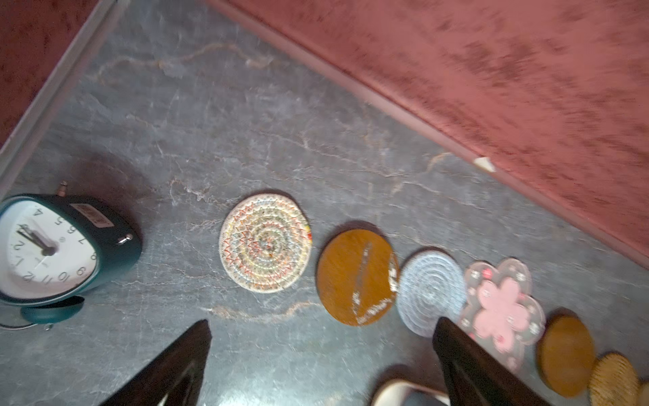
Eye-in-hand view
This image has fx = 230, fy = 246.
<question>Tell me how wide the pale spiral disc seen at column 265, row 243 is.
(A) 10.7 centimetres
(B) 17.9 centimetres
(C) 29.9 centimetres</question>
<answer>(A)</answer>
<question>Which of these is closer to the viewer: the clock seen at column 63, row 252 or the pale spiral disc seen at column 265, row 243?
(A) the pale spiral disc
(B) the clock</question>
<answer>(B)</answer>
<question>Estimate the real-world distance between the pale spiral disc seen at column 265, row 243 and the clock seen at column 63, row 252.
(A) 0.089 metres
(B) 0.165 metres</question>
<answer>(B)</answer>
